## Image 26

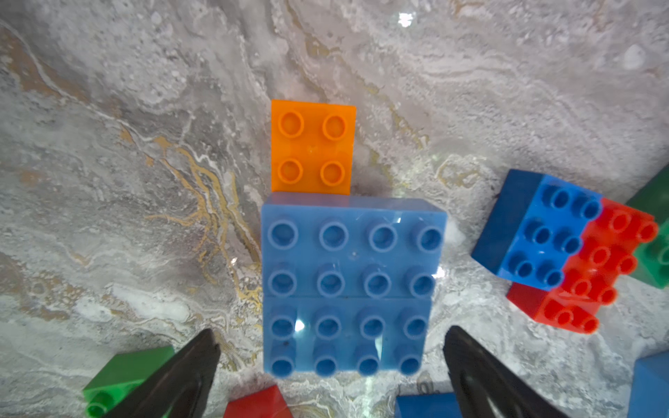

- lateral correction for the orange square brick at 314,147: left: 7 millimetres
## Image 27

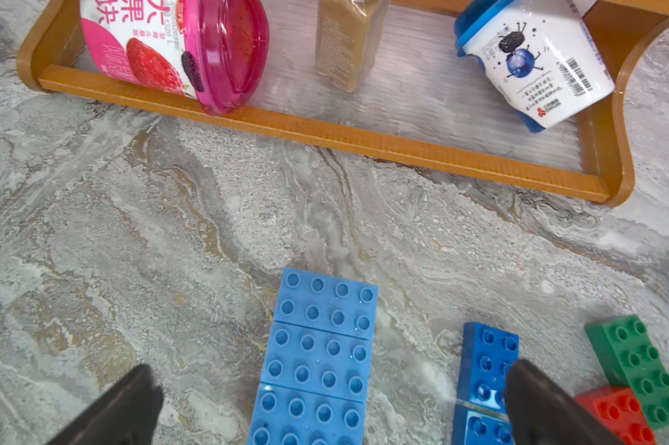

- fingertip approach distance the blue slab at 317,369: 79 millimetres
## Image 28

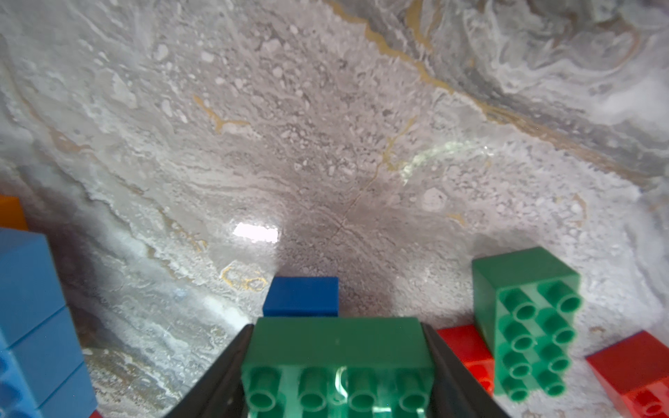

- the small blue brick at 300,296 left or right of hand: left
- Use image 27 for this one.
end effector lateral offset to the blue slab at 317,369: left: 9 millimetres
